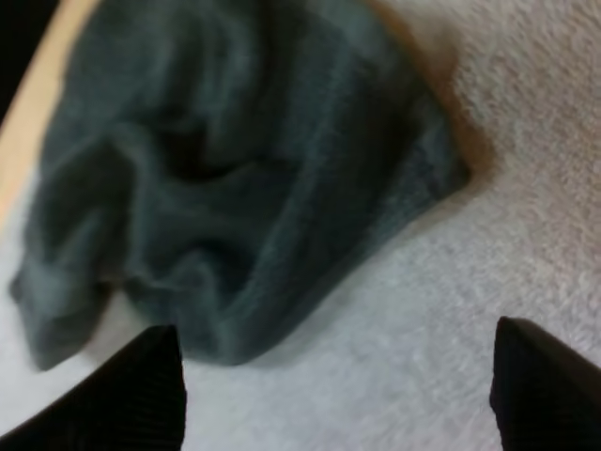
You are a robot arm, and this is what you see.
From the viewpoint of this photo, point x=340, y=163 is 8.5 inches away.
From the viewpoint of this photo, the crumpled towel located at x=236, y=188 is 9.4 inches away.
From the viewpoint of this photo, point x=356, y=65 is 8.4 inches away.
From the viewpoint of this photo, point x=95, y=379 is 3.4 inches away.
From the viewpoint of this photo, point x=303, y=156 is 9.2 inches away.
